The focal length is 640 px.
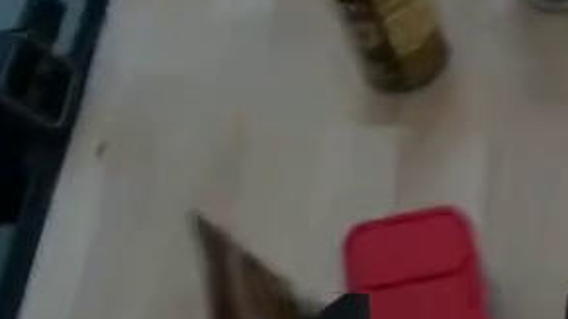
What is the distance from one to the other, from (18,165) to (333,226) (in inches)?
8.02

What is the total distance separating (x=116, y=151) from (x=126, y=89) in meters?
0.043

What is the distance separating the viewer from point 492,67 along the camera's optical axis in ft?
1.061

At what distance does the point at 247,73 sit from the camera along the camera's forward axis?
15.13 inches

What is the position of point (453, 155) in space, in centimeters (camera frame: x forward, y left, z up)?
(31.1, -8.5, 0.2)

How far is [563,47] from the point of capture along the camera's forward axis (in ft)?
1.024

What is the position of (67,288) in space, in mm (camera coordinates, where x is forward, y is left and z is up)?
(368, 115, -71)

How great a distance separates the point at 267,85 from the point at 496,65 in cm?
13.0

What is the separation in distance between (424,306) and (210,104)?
0.706 ft

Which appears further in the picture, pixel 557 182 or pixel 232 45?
pixel 232 45

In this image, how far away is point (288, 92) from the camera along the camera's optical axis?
367mm

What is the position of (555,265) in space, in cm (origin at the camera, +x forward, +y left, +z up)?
(26.8, -12.1, -4.7)

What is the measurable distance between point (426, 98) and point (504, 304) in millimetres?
117

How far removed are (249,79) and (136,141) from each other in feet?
0.249

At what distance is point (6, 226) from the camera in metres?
0.422

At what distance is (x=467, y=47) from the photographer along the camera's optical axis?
0.334m

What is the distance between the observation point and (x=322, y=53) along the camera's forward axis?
37.0cm

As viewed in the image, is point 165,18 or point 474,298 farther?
point 165,18

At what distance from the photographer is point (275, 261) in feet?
1.066

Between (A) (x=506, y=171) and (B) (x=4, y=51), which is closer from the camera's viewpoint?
(A) (x=506, y=171)

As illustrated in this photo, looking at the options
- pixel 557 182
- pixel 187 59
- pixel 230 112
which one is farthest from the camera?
pixel 187 59

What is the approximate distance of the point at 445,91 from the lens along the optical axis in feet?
1.076

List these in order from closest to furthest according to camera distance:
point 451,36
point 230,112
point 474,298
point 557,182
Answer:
point 474,298
point 557,182
point 451,36
point 230,112
